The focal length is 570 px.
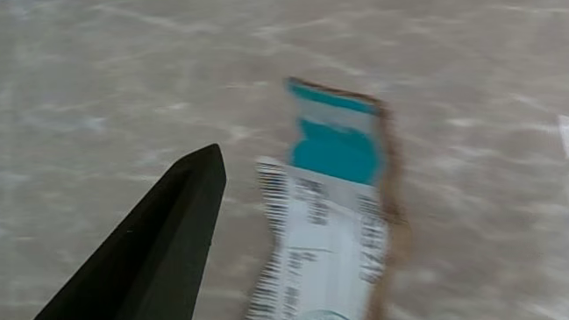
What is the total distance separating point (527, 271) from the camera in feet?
0.692

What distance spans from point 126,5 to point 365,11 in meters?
0.101

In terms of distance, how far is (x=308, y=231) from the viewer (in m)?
0.217

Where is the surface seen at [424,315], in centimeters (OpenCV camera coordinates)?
(5.3, 5.8, 20.6)

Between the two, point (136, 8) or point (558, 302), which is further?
point (136, 8)

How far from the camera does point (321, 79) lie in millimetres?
242

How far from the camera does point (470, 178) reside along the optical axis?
0.225m

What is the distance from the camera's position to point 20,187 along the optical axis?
8.92 inches

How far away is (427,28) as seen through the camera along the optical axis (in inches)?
9.89

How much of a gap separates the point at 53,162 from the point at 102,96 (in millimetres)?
32

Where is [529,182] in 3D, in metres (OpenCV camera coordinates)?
(0.102, 0.009, 0.224)

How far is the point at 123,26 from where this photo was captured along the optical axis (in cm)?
25.1

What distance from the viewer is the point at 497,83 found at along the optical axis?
9.48 inches

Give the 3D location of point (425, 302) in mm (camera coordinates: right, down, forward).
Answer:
(53, 54, 208)

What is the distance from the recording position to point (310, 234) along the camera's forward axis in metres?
0.216

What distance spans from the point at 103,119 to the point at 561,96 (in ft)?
0.629

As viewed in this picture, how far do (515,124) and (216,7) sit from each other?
13.8cm

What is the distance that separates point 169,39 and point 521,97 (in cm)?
15.2

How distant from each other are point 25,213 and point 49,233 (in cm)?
1.2
